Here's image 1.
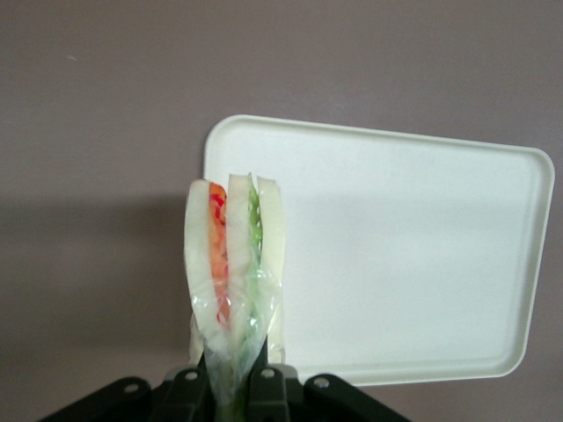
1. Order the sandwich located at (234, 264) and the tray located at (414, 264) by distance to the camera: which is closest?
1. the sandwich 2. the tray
1.
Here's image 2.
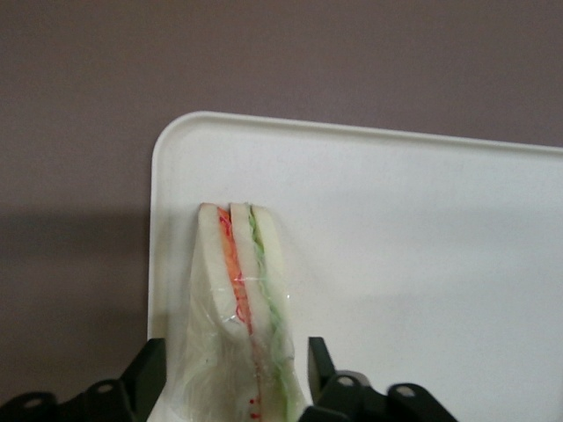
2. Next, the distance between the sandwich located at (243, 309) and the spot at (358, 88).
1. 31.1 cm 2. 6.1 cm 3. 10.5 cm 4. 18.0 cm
4.
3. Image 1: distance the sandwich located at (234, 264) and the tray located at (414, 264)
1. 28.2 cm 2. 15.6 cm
1.
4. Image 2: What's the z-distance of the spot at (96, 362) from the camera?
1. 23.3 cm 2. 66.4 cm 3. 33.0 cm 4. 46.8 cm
1.
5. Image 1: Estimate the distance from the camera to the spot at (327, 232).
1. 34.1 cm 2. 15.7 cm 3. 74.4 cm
1.
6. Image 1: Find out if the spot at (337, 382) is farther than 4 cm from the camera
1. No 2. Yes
2.
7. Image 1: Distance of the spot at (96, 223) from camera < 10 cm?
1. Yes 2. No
2.
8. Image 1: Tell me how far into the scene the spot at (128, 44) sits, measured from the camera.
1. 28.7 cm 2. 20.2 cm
1.
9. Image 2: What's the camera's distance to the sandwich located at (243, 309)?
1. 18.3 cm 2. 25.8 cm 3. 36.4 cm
1.
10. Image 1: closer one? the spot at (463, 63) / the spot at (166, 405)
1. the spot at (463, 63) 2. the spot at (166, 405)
2.
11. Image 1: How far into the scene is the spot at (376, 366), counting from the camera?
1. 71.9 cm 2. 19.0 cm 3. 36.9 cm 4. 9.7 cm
3.
